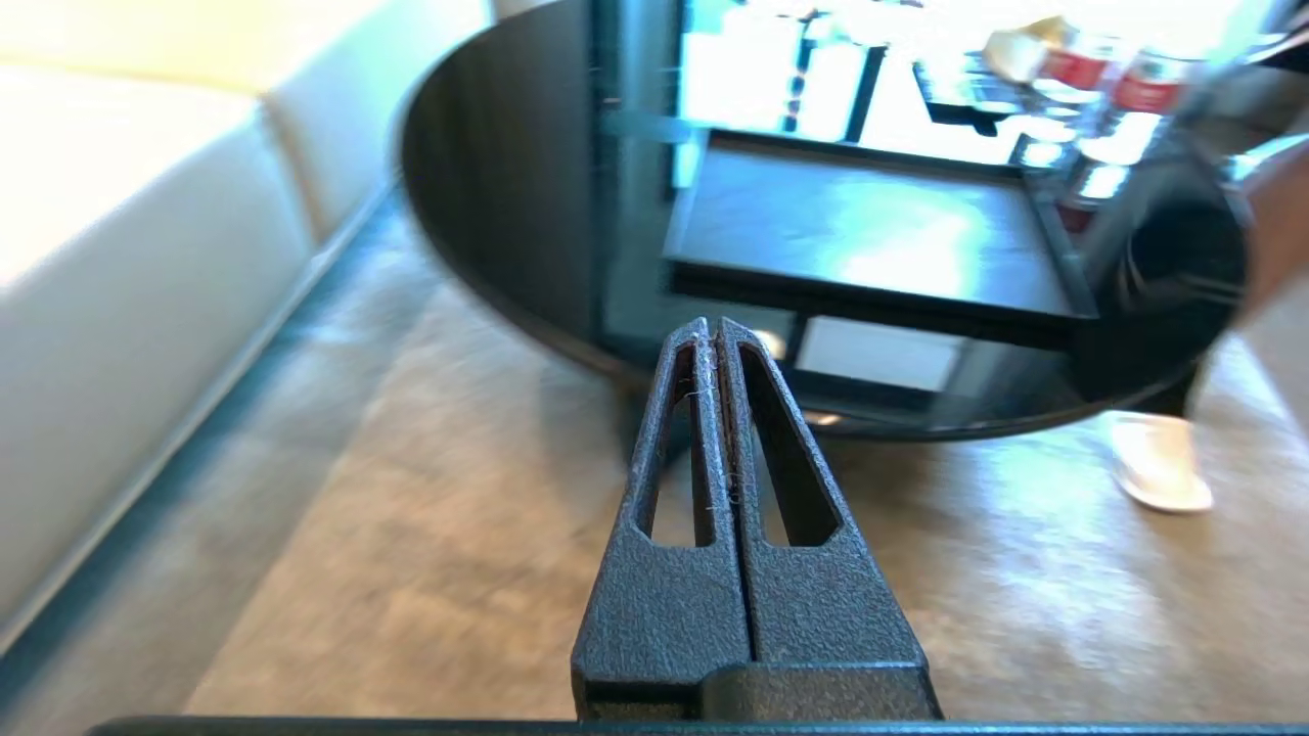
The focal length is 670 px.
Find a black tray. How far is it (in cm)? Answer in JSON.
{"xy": [824, 228], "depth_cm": 62.9}
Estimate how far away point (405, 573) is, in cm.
83.8
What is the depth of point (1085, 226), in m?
0.660
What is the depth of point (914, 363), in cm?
52.0
